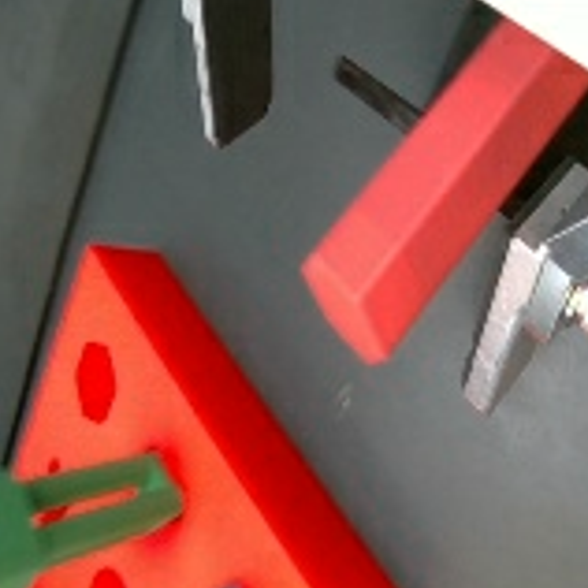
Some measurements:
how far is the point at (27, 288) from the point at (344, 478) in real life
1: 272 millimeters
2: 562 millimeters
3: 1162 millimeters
1

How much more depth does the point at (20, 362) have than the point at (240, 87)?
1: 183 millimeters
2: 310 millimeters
2

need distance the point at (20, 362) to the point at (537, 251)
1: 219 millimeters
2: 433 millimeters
2

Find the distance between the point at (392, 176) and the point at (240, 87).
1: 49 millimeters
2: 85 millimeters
1

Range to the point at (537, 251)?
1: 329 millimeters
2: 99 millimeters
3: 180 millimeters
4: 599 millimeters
2

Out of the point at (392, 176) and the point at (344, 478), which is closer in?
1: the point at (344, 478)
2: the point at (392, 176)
2

